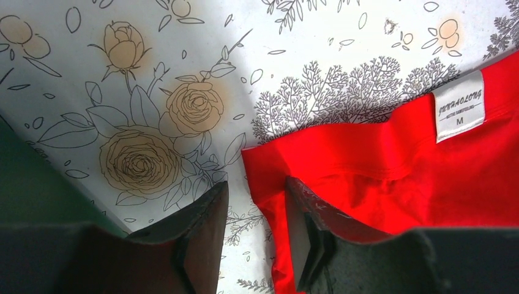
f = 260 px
> Tell me whether the jaws would still fall short of the white label @ x=458, y=96 once pushed 1.7 centimetres along their axis.
yes
> The white label @ x=458, y=96 sideways from the fingers: how far? Measure in centimeters. Just the number. Count right as positive.
11.9
> Current distance from fingertips to the red cloth @ x=404, y=182? Measure in centimeters. Just the number.
9.5
